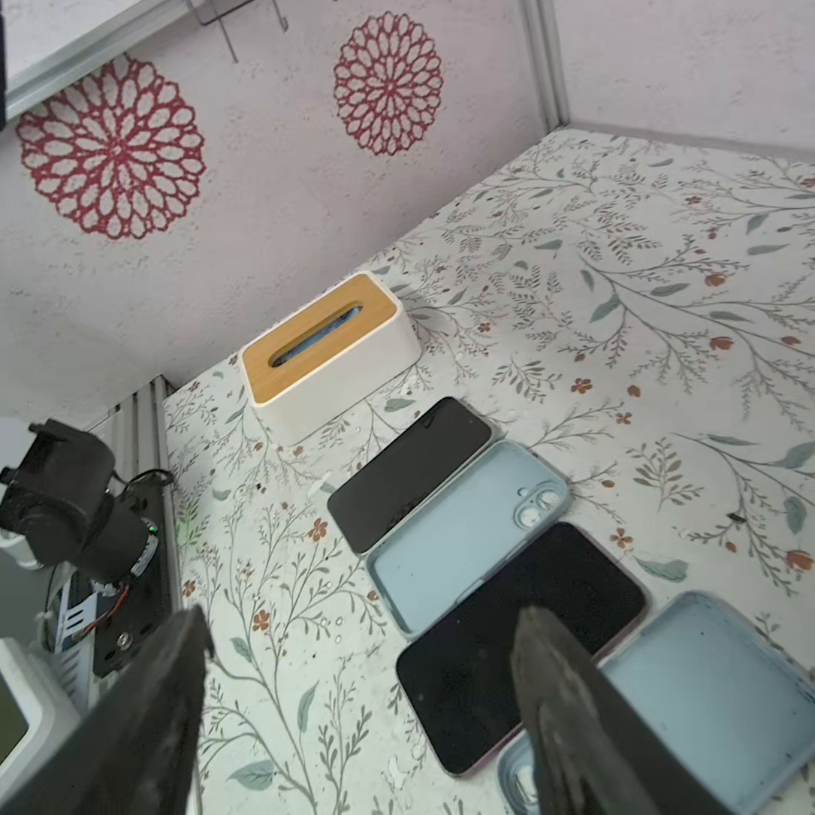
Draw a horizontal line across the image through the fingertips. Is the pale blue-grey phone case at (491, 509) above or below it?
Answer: above
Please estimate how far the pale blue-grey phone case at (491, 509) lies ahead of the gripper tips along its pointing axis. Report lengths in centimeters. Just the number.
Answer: 22.7
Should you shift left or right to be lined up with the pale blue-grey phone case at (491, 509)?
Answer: right
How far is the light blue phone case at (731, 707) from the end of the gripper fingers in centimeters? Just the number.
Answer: 26.1
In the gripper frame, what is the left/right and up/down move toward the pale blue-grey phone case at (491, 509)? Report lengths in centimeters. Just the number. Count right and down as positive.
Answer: 9.4, 17.7
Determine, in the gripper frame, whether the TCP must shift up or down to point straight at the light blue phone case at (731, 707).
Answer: down
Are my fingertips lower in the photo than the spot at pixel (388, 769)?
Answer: no
